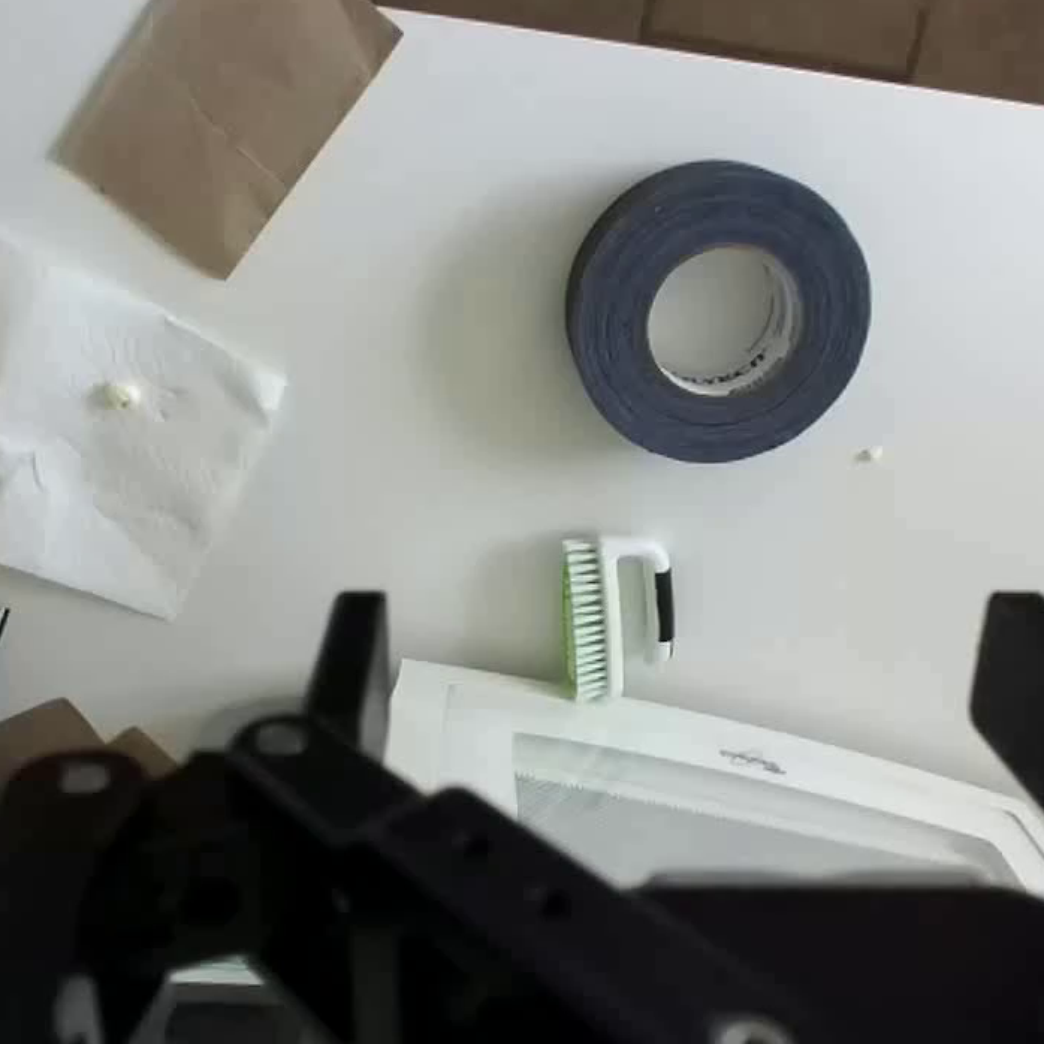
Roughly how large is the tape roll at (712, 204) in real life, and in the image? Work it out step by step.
Actual span ≈ 15.8 cm
Opposite edges: (567, 311), (869, 311)
Span in the image = 869 − 567 = 302 px
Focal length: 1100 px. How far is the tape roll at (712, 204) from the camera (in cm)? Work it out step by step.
Depth = focal length × actual span / span in the image = 1100 × 15.8 / 302 = 57.5 cm
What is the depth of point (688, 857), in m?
0.626
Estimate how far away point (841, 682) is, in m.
0.699
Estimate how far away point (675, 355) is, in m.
0.617
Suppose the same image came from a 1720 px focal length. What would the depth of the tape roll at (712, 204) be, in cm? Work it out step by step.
Depth = focal length × actual span / span in the image = 1720 × 15.8 / 302 = 90.0 cm
